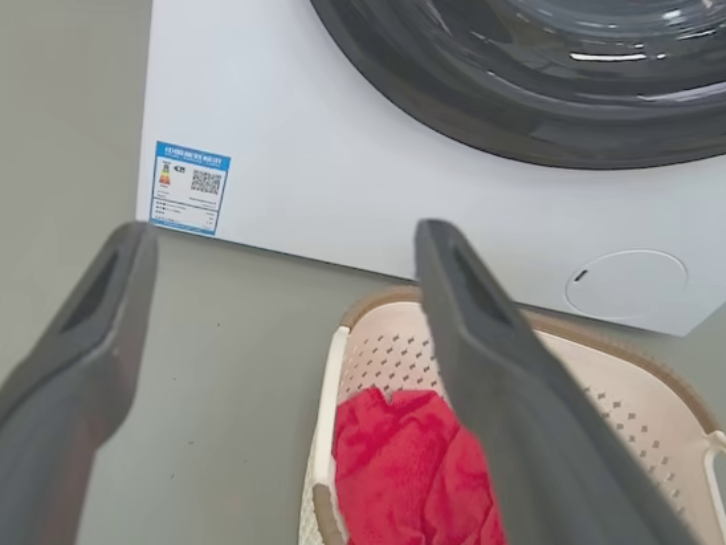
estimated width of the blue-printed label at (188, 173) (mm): 73
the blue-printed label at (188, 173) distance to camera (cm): 64
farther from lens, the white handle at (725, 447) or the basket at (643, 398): basket
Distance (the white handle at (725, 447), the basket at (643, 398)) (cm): 8
